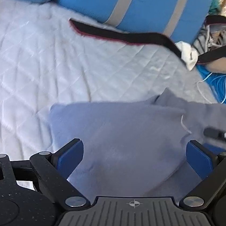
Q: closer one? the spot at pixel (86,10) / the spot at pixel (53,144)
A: The spot at pixel (53,144).
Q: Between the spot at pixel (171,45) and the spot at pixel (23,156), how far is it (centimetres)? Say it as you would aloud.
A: Sixty-three centimetres.
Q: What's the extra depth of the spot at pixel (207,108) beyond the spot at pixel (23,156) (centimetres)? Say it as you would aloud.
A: Twenty-eight centimetres.
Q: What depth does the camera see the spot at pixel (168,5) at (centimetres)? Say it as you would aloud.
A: Sixty-one centimetres.
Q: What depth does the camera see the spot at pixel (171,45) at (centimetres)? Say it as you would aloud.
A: Sixty-seven centimetres.
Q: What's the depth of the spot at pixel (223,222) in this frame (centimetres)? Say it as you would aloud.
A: Five centimetres.
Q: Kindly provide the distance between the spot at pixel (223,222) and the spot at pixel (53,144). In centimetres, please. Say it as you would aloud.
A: Twenty-three centimetres.
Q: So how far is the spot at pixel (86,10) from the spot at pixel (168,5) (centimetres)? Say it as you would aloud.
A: Thirty centimetres.
